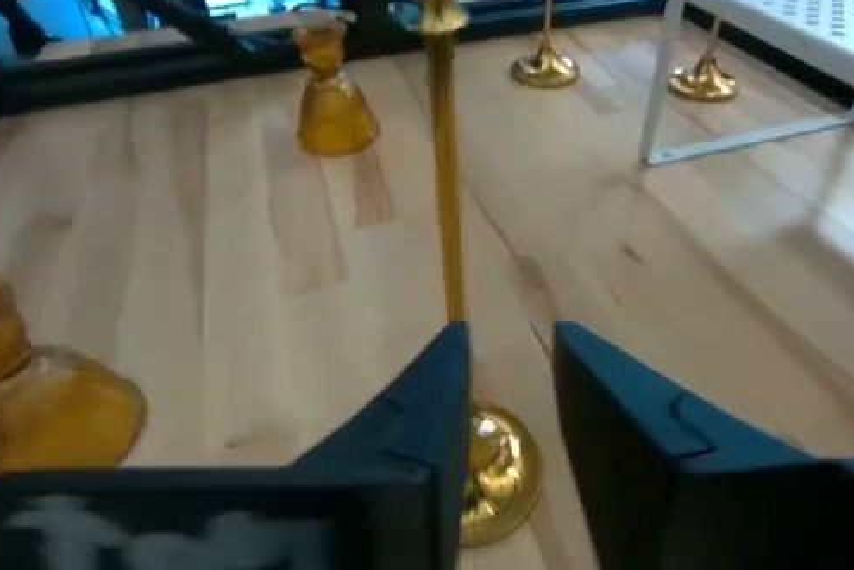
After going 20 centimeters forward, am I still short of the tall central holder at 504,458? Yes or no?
no
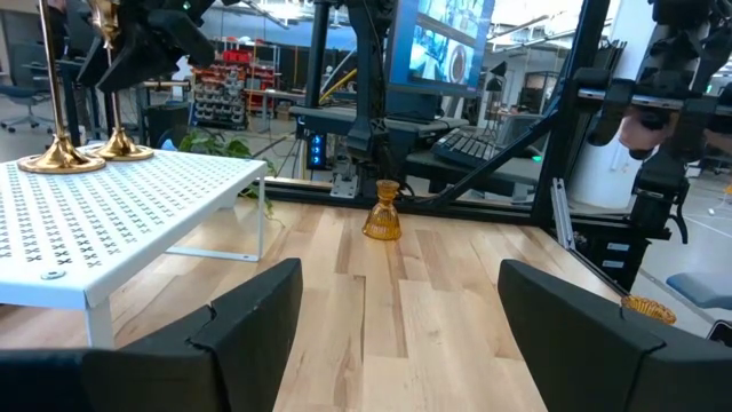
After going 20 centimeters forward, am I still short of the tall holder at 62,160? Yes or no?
yes
